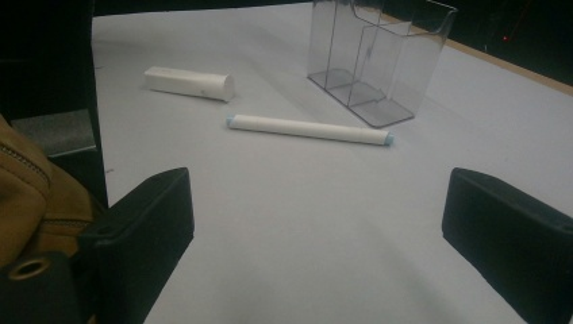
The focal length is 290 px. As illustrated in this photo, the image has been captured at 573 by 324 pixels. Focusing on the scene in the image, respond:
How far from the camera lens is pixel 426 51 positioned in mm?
247

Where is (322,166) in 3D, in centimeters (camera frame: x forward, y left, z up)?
(23.1, -2.9, -0.3)

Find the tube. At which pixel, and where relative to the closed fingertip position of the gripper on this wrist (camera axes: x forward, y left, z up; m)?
(189, 83), offset (0.176, 0.103, 0.087)

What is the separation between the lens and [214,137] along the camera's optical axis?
252 millimetres

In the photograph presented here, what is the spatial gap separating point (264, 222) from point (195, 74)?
0.180 meters

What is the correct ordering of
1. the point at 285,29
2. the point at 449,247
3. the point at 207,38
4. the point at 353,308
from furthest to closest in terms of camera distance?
the point at 285,29 > the point at 207,38 > the point at 449,247 > the point at 353,308

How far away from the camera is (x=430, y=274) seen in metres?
0.167

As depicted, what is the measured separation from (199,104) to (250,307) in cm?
20.4

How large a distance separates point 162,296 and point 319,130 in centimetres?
17.0

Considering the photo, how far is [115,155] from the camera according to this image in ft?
0.739

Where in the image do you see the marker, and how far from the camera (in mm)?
(310, 128), 254 mm

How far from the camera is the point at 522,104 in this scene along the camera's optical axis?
13.38 inches

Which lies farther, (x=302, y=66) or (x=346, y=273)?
(x=302, y=66)

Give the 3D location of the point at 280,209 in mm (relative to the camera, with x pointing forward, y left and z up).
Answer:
(196, 3, -31)

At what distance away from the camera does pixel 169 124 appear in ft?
0.852

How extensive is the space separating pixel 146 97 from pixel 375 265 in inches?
10.19

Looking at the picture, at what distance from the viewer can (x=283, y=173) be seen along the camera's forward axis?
222 mm

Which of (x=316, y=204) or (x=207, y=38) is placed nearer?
(x=316, y=204)

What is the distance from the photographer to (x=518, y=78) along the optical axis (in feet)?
1.311

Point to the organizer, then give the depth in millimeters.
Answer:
(379, 61), 244 millimeters
